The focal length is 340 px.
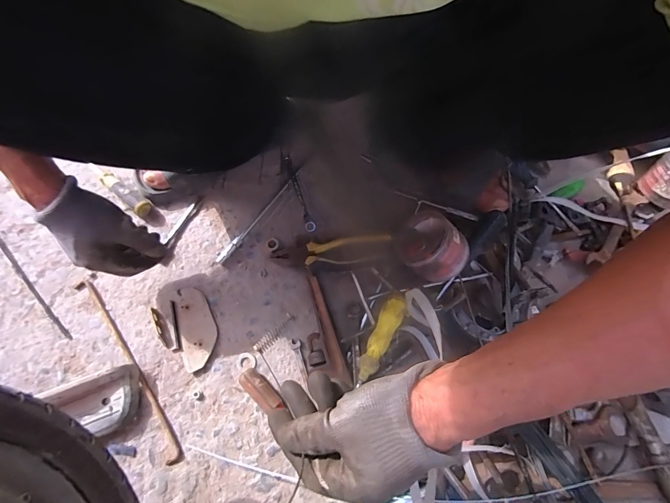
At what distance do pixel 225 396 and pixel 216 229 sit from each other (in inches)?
10.07

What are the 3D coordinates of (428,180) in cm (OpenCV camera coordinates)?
(16.2, -12.3, 59.4)

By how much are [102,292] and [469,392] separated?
54.1cm

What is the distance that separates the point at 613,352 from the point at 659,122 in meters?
0.315

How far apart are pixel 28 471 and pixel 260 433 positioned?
0.823 feet

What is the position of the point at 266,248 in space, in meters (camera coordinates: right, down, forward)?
(-0.111, -0.005, 0.549)

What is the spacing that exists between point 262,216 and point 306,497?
0.399 metres

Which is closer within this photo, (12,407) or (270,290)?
(12,407)

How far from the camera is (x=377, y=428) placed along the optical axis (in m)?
0.219

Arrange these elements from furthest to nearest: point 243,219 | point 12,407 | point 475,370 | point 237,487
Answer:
point 243,219 > point 237,487 > point 12,407 > point 475,370

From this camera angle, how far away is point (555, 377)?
19.6 centimetres

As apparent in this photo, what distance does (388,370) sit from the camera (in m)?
0.478

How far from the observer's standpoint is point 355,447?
225 millimetres

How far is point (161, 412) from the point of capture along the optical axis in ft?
1.551

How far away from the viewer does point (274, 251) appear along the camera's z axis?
0.534 meters

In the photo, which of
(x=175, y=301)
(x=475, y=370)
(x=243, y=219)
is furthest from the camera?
(x=243, y=219)

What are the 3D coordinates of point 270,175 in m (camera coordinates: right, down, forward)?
(-0.111, -0.131, 0.587)

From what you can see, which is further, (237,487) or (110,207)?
(237,487)

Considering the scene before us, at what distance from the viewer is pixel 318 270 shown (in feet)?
1.716

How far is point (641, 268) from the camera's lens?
0.191 metres

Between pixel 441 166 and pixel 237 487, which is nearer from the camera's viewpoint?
pixel 237 487

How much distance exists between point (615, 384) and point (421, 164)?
476 millimetres

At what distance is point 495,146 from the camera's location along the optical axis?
0.540m
